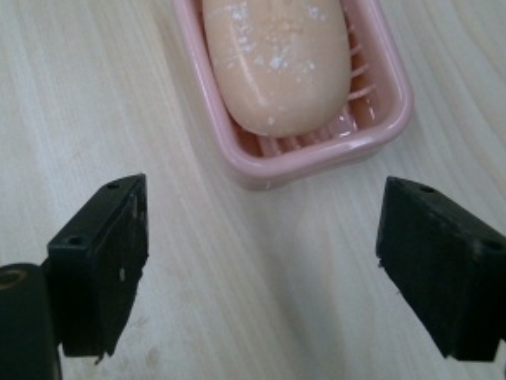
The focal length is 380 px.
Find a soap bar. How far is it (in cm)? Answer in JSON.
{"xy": [274, 18], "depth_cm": 15.1}
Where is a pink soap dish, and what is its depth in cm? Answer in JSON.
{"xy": [265, 160], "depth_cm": 15.4}
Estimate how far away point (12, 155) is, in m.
0.19
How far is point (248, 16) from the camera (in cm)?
15.2
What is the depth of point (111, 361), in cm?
17.6
